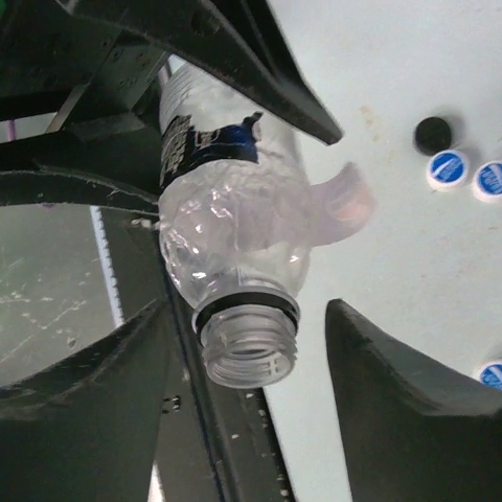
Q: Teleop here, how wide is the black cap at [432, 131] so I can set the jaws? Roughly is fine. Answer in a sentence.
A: To fit around the black cap at [432, 131], the fingers should spread 29 millimetres.
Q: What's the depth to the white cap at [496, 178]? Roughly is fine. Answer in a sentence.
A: Looking through the camera, the white cap at [496, 178] is about 333 millimetres away.
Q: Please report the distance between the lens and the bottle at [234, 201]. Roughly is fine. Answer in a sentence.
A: The bottle at [234, 201] has a depth from the camera of 134 millimetres.
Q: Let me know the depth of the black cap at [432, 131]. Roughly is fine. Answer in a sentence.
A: The distance between the camera and the black cap at [432, 131] comes out to 360 millimetres.
